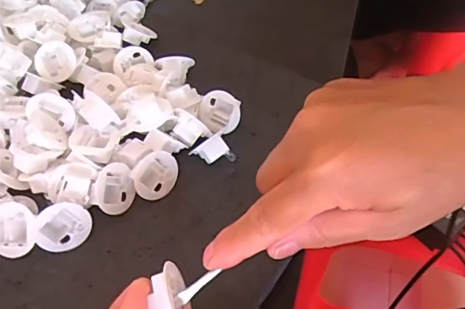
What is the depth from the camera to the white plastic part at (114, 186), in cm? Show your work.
Edge pixels: (114, 162), (114, 215)
Real size across the line of sight ~ 3.5 cm
Apparent size = 215 - 162 = 53 px
Focal length ~ 460 px
Distance = focal length * real size / apparent size = 460 * 3.5 / 53 = 30.4 cm
